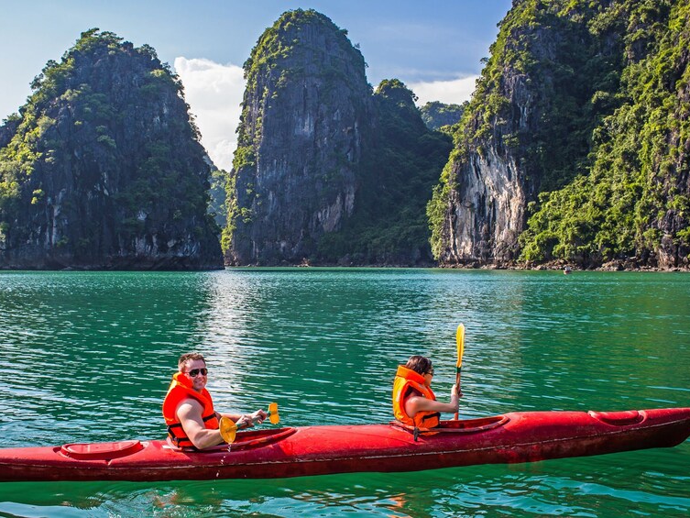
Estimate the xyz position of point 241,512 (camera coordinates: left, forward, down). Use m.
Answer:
(1.16, 7.95, 2.82)

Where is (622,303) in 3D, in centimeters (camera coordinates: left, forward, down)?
(-1332, 3513, 211)

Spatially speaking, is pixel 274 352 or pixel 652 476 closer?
pixel 652 476

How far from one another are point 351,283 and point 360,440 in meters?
50.6

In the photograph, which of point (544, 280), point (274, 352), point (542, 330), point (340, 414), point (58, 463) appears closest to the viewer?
point (58, 463)

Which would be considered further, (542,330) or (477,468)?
(542,330)

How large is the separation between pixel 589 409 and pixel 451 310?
19.6 m

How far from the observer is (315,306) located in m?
34.7

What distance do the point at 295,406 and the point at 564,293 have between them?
1289 inches

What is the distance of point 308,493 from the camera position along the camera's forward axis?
850 centimetres

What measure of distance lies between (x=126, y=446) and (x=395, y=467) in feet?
11.0

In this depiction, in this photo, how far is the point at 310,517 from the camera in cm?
776

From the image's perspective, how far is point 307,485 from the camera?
8761mm

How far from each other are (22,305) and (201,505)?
99.3 feet

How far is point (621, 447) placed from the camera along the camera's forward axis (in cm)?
996

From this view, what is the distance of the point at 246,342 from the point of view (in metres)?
21.7

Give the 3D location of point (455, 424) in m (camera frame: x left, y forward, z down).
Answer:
(-1.48, 9.70, 2.22)

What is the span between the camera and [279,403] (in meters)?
13.4

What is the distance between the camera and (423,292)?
4707 centimetres

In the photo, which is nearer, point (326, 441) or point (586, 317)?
point (326, 441)

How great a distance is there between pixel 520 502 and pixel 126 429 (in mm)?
6282

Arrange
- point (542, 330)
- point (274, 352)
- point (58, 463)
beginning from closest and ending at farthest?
point (58, 463) < point (274, 352) < point (542, 330)

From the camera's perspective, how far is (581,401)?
44.7 ft
